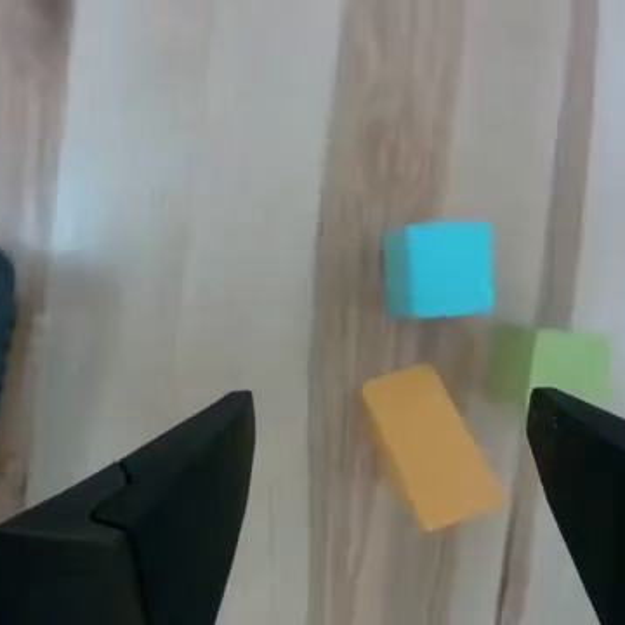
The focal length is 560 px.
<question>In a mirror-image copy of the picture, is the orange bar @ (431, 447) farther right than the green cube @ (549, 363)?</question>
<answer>Yes</answer>
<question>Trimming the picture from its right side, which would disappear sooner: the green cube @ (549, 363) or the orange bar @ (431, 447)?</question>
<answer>The green cube</answer>
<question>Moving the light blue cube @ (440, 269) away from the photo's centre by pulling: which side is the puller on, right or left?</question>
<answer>Right</answer>
